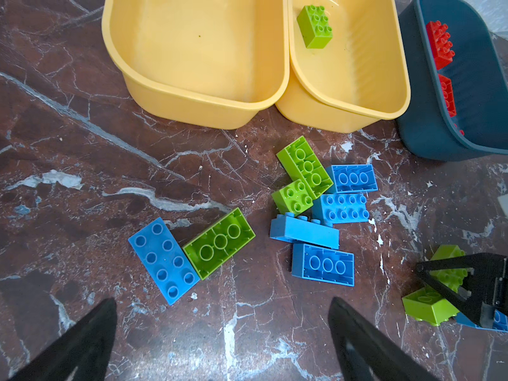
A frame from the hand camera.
<question>Does moving the blue brick located at 158,250 to where the lime green brick located at 313,21 is mean moving it farther from the camera or closer to the camera?
[A] closer
[B] farther</question>
<answer>B</answer>
<question>If the blue brick located at 158,250 stays put, which way does the lime green brick located at 313,21 go to reach it, right or left?
[A] left
[B] right</question>
<answer>A</answer>
<question>To reach the lime green brick located at 313,21 in this image, which way should the blue brick located at 158,250 go vertically?
[A] down
[B] up</question>
<answer>B</answer>
